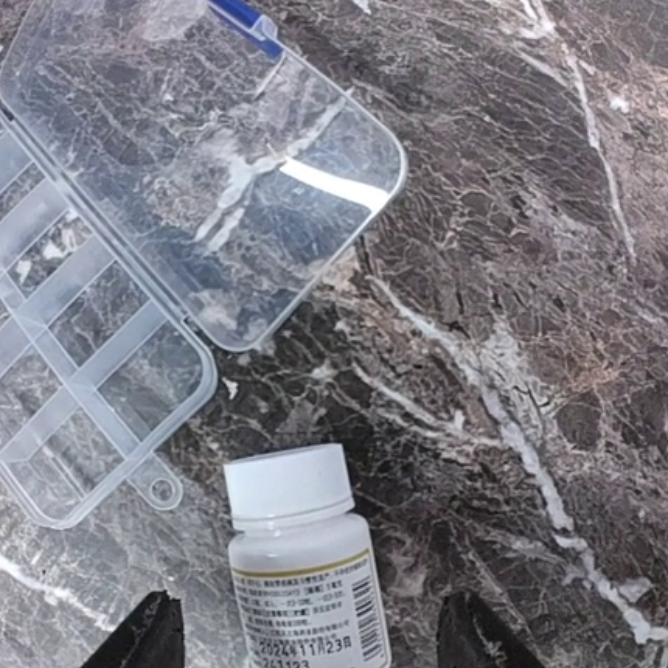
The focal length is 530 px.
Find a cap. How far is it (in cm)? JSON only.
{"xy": [300, 483], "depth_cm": 11.1}
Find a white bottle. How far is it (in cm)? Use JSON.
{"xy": [303, 556], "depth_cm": 10.5}
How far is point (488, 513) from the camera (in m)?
0.139
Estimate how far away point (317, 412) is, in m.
0.143
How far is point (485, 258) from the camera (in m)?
0.149
